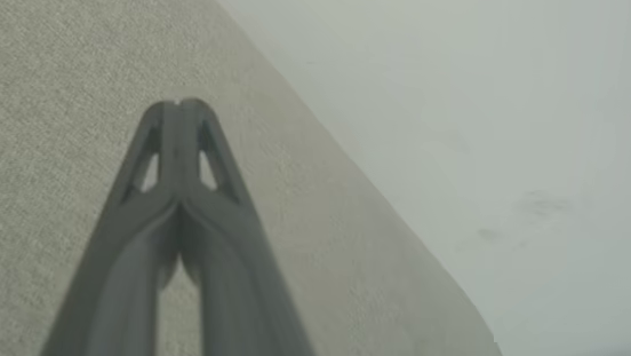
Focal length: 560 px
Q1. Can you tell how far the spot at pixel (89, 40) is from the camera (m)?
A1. 0.253 meters.

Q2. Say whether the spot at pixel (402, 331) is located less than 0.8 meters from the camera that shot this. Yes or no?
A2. Yes.

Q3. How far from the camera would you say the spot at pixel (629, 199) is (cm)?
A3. 92.8 centimeters.

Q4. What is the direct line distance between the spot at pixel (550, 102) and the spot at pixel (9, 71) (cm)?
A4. 72.2 centimeters.

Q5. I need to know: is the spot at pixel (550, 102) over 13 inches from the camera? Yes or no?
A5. Yes.

